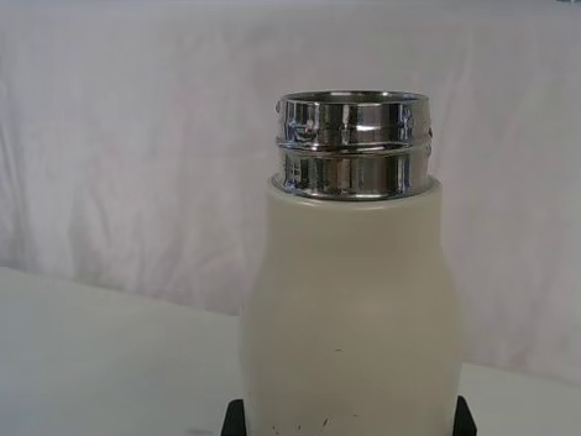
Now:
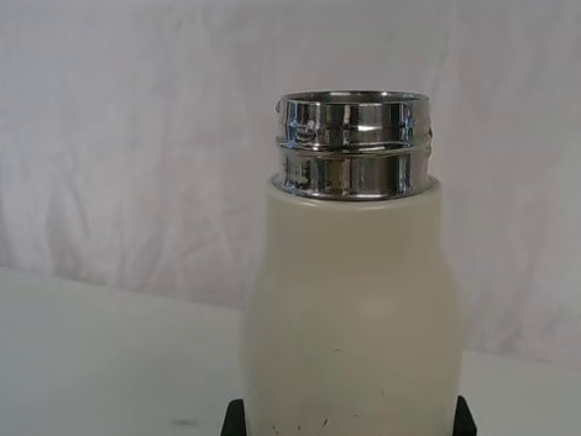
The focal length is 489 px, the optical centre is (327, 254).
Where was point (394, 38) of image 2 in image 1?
[410, 56]
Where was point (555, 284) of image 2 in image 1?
[568, 302]
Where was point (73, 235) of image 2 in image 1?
[94, 241]
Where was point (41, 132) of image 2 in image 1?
[66, 141]
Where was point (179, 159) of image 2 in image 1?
[198, 170]
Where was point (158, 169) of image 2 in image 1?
[177, 180]
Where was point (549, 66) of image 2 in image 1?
[565, 85]
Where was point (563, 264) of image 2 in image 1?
[576, 282]
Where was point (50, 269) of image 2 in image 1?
[71, 274]
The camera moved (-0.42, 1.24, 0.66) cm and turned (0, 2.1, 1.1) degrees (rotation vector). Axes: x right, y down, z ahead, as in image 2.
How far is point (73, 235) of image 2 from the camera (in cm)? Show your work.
Match in image 1: (94, 241)
Lens distortion: small
With the camera's turn undone = (94, 241) rotated by (0, -2.1, -1.1) degrees = (71, 245)
Shift in y = 245 - 235 = 10 px
Pixels from centre = 245 - 254 = -9 px
Depth = (focal length * move down - pixels from centre * move ahead) / shift = (489 * 1.24 - (-9) * 0.66) / 10 = (606.36 - (-5.94)) / 10 = 612.3 / 10 = 61.2 cm
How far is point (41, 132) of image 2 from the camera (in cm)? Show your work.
Match in image 1: (66, 141)
Lens distortion: small
With the camera's turn undone = (66, 141) rotated by (0, -2.1, -1.1) degrees = (40, 144)
Shift in y = 144 - 132 = 12 px
Pixels from centre = 144 - 254 = -110 px
Depth = (focal length * move down - pixels from centre * move ahead) / shift = (489 * 1.24 - (-110) * 0.66) / 12 = (606.36 - (-72.6)) / 12 = 678.96 / 12 = 56.6 cm
